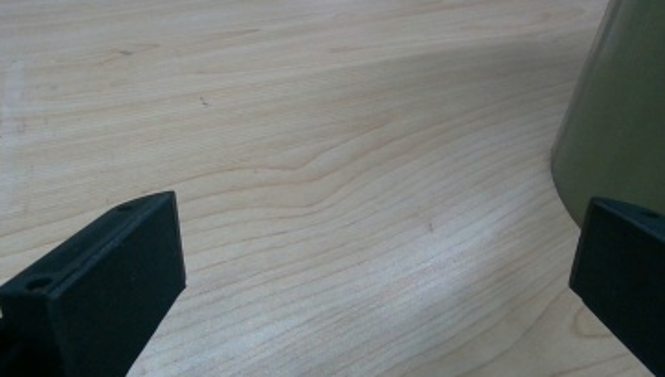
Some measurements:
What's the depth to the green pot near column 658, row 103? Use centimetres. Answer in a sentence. The depth of the green pot near column 658, row 103 is 12.4 cm.
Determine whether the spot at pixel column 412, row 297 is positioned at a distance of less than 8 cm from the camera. no
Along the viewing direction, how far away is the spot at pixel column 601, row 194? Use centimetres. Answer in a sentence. Looking through the camera, the spot at pixel column 601, row 194 is about 14.6 cm away.
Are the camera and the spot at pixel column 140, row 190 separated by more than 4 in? yes
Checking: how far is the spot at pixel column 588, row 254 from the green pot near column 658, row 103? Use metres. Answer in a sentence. distance from the spot at pixel column 588, row 254 to the green pot near column 658, row 103 is roughly 0.074 m
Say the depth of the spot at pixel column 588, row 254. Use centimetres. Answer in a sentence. The spot at pixel column 588, row 254 sits 8.6 cm from the camera.
